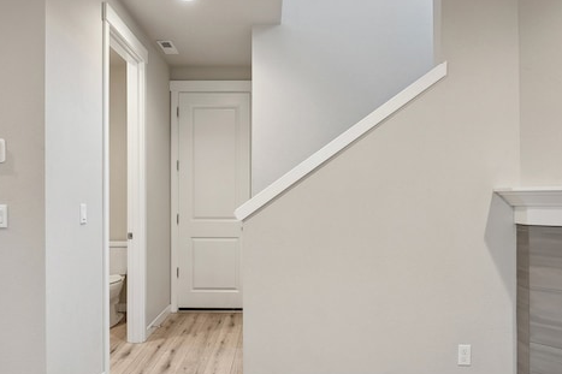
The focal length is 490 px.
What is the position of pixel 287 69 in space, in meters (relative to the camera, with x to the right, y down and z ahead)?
(0.04, -0.89, 3.73)

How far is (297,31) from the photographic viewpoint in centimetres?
376

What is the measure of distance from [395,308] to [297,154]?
1.56m

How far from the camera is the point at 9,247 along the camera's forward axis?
2.13m

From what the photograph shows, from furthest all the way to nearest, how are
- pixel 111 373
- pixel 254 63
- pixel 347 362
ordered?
pixel 254 63, pixel 111 373, pixel 347 362

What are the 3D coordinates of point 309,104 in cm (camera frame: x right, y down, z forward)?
(22, -62, 371)

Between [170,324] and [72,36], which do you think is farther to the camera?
[170,324]

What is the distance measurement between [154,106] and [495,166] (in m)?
2.86

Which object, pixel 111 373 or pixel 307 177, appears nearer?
pixel 307 177

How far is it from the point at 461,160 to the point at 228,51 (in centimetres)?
261

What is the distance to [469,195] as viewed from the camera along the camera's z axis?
248 cm

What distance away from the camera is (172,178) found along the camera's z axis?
485cm

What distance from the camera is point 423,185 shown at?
2.47 meters

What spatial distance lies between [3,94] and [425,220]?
2057 mm

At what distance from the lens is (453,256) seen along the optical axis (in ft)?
8.08

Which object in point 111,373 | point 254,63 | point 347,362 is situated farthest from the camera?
point 254,63

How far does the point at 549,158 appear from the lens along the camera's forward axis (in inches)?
93.4

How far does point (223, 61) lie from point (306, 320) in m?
3.06

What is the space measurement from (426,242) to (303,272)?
64cm

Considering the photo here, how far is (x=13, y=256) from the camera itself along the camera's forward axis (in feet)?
6.96

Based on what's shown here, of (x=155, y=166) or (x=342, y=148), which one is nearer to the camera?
(x=342, y=148)

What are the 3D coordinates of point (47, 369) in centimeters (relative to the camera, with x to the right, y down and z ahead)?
(-104, 82, 213)

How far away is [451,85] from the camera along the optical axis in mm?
2508
